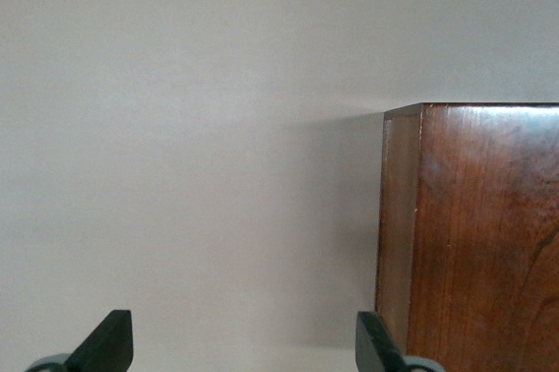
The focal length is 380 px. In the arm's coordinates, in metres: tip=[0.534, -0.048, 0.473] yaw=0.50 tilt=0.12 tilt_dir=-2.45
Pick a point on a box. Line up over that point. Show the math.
Box: pixel (491, 251)
Spot straight below the gripper: (295, 192)
Error right in the image ~ 0.219 m
Error up in the image ~ -0.039 m
Image right, in the arm's axes = (cos(yaw), sin(yaw)) = (cos(0.50), sin(0.50)) = (0.878, 0.479)
Image up, in the arm's axes = (-sin(yaw), cos(yaw)) = (-0.479, 0.878)
Move = error right * image right + error up * image up = 0.219 * (0.878, 0.479) + (-0.039) * (-0.479, 0.878) = (0.211, 0.071) m
Goal = tip + move = (0.534, -0.048) + (0.211, 0.071) = (0.745, 0.023) m
Distance to move = sqrt(0.211**2 + 0.071**2) = 0.223 m
Lined up before the move (within 0.02 m)? 0.223 >= 0.02, so no
